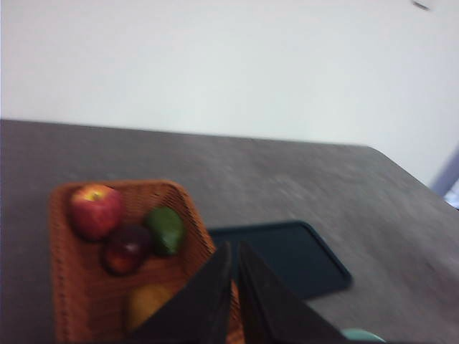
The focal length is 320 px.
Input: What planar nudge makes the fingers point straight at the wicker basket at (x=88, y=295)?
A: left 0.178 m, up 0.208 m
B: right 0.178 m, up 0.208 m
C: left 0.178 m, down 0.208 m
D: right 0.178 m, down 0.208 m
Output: C
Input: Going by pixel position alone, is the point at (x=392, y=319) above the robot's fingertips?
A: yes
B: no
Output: B
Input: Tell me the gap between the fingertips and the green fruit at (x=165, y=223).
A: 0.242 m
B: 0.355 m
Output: B
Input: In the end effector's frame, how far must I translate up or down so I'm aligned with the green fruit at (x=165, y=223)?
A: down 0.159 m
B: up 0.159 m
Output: A
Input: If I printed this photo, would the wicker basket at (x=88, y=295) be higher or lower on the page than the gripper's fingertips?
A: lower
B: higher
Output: A
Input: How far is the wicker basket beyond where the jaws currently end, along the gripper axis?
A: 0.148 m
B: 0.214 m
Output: B
